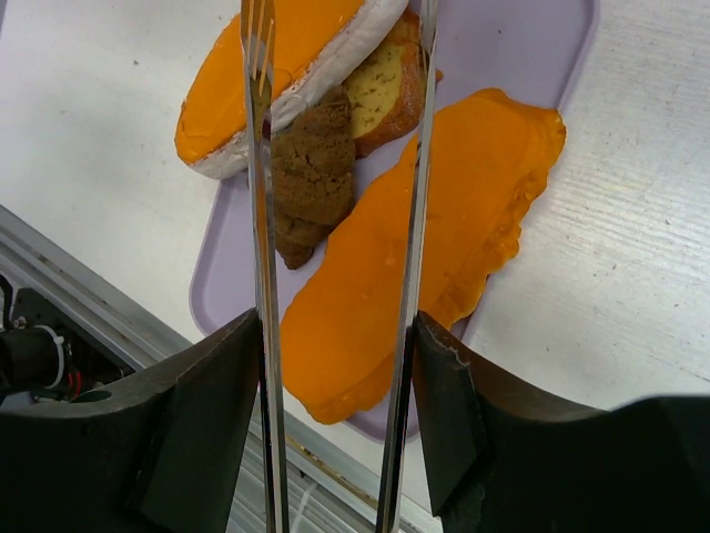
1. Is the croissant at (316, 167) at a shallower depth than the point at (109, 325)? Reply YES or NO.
YES.
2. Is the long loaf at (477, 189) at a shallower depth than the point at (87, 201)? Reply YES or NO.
YES.
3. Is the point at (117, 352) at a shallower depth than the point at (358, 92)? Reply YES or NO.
NO.
